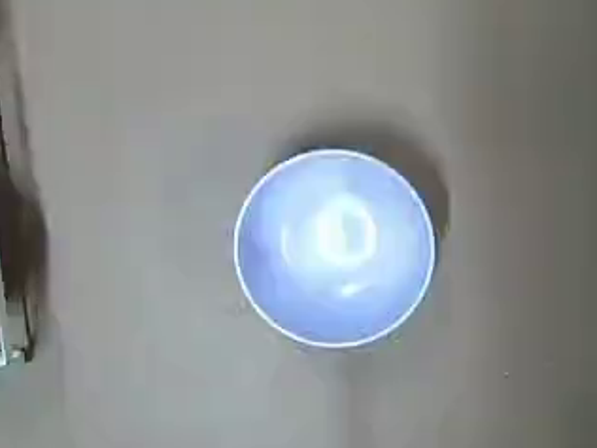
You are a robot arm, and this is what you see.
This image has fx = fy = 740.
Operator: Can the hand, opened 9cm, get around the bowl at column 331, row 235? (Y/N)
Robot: N
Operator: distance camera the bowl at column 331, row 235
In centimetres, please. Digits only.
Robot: 53.5
